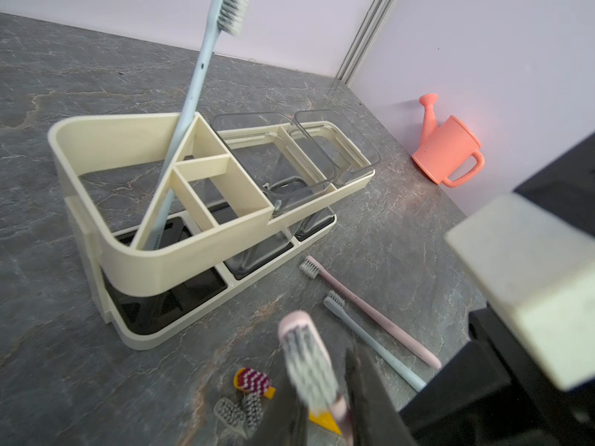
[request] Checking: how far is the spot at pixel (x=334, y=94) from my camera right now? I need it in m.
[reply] 0.600 meters
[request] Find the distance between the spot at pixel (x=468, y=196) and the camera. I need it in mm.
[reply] 574 millimeters
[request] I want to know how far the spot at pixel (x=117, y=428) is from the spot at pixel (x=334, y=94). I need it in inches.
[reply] 24.8 inches
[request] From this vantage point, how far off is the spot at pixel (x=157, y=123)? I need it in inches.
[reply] 5.9 inches
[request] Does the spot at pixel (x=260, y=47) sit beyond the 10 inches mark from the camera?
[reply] yes
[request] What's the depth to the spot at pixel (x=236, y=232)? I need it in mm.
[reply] 134 millimeters
